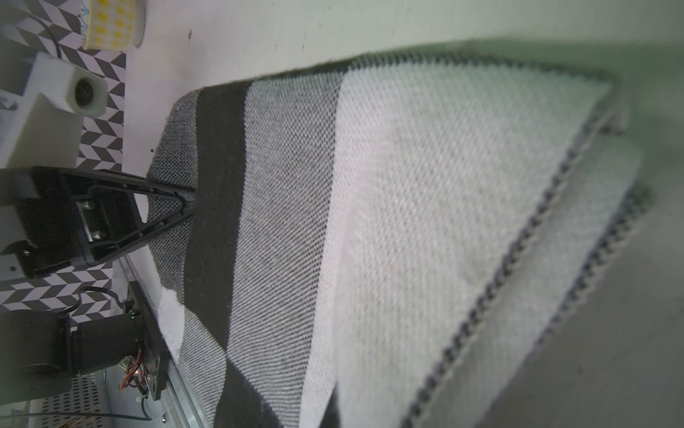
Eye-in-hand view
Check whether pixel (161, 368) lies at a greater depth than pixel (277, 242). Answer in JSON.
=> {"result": true}
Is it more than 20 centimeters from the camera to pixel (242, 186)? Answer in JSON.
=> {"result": false}
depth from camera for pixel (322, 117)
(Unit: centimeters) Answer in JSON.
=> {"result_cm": 9.8}
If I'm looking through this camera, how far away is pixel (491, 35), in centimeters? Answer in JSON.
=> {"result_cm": 8.0}
